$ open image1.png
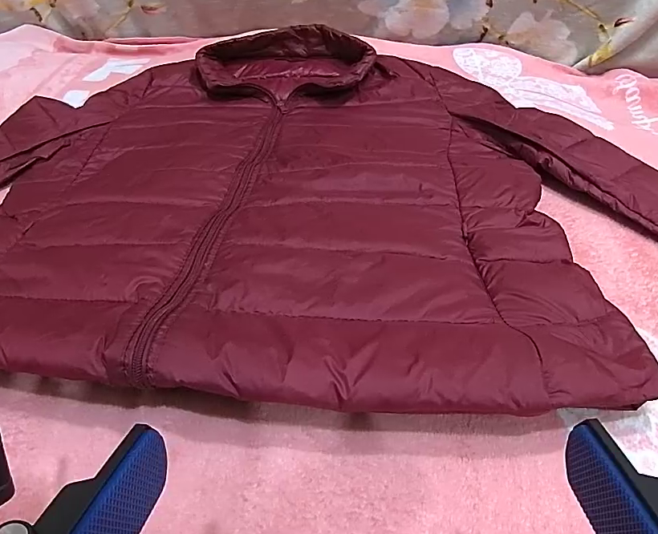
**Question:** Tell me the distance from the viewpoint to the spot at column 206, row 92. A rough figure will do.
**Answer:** 55 cm from the camera.

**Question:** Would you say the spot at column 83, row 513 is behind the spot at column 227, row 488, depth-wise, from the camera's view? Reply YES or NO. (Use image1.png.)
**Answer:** NO

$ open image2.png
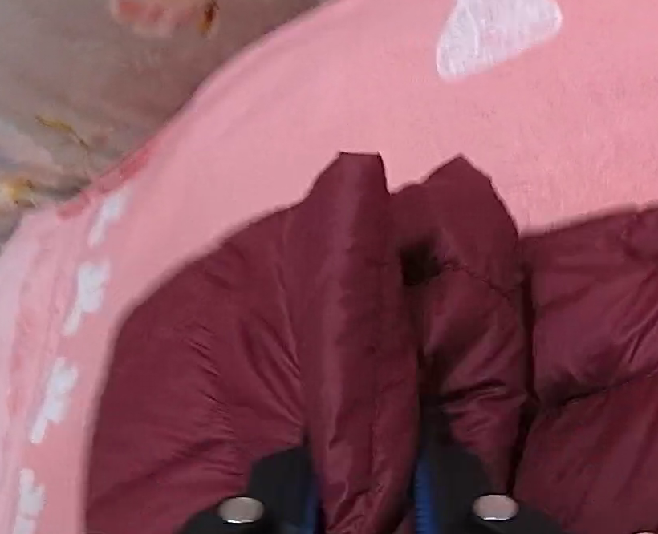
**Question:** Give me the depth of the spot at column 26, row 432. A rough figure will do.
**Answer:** Roughly 54 cm.

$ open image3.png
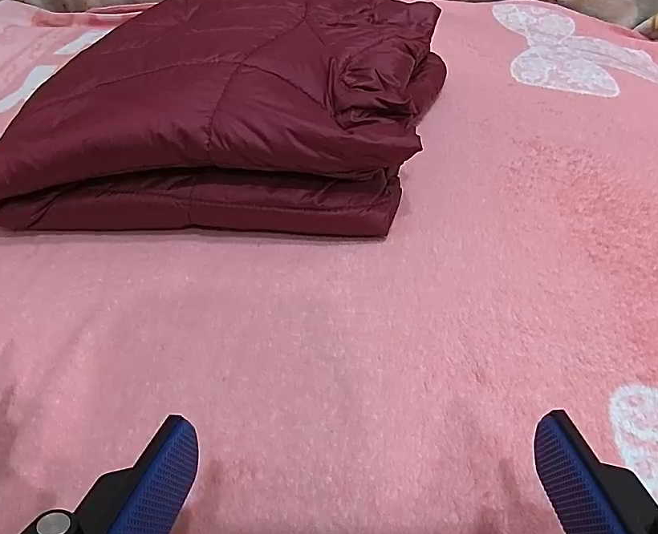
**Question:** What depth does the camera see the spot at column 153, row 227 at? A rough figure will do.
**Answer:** Roughly 24 cm.

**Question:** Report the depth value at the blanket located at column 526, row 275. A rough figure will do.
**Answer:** Approximately 20 cm.

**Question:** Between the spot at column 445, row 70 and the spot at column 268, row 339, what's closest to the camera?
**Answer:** The spot at column 268, row 339 is closest.

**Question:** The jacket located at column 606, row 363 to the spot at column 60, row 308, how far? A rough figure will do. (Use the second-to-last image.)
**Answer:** 70 cm or so.

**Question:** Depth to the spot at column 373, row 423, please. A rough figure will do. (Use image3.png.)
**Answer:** Somewhere near 15 cm.

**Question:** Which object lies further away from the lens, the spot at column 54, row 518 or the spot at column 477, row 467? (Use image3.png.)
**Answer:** That would be the spot at column 477, row 467.

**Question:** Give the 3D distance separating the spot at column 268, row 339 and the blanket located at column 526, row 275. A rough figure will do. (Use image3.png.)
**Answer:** Best guess: 11 cm.

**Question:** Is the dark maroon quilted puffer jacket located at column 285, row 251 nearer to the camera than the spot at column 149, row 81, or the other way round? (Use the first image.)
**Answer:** The dark maroon quilted puffer jacket located at column 285, row 251, by the look of it.

